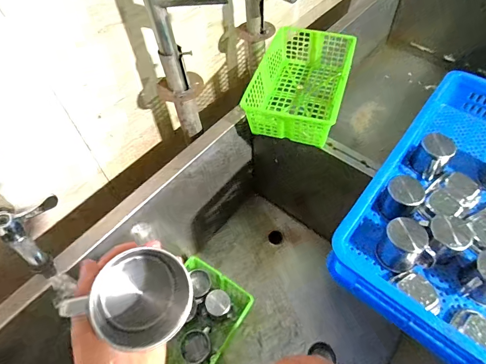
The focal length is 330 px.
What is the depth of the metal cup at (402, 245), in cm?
58.1
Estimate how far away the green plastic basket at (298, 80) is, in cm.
85.6
